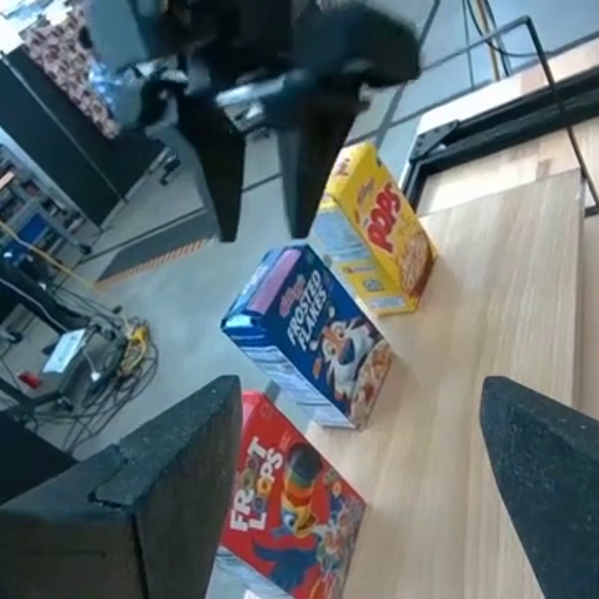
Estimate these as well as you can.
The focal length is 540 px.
Query: how much do i slide the jaws over and up or down so they're lined up on the red box at (285, 516)
Measure in m. A rough figure will do. Leave out the unit. Use signs: + is right and down.
Result: [-0.03, 0.14]
Query: Left/right offset of the yellow box at (376, 235) with respect to the end effector in m? A rough figure will do. Leave out the unit. Count right as positive.
Result: 0.04
Query: Must the end effector translate rightward to align with the blue box at (310, 340)? (Y/N)
Result: N
Query: How much further along its pointing direction must the tool tip go to reach the level of the yellow box at (376, 235) in m? A rough figure will do. Leave out the unit.
Result: 0.31
